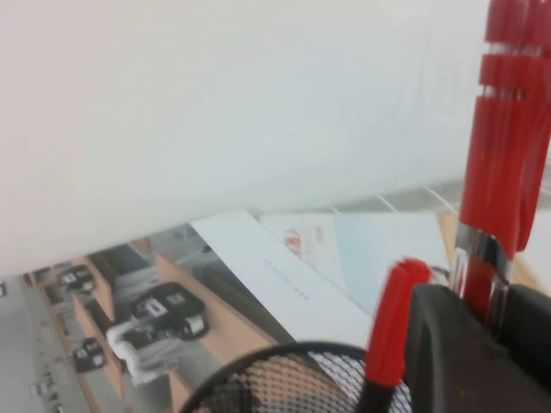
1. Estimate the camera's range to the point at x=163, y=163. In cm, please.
The camera is 39.7cm from the point at x=163, y=163.
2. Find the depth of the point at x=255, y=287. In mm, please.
354mm from the camera.
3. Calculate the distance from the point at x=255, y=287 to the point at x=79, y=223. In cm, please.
Roughly 14.8cm in a straight line.
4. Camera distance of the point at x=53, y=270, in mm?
The point at x=53, y=270 sits about 390mm away.
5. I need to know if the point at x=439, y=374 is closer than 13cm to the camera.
yes
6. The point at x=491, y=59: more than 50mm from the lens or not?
yes
